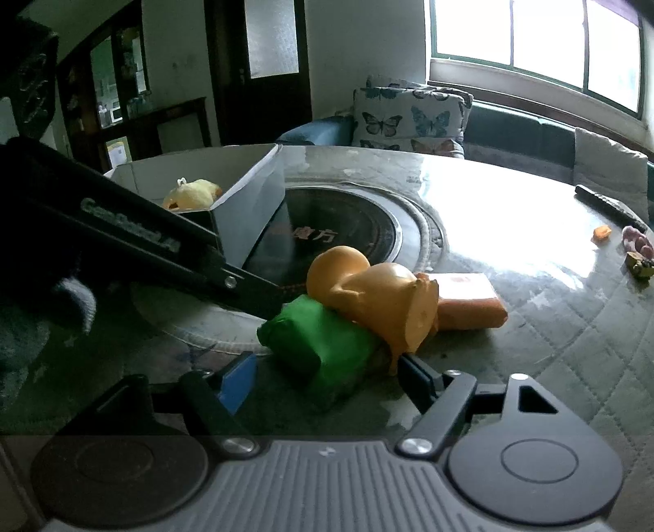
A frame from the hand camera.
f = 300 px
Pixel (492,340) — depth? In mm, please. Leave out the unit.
181
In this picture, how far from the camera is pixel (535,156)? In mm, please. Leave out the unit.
1335
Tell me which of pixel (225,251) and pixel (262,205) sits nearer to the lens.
pixel (225,251)
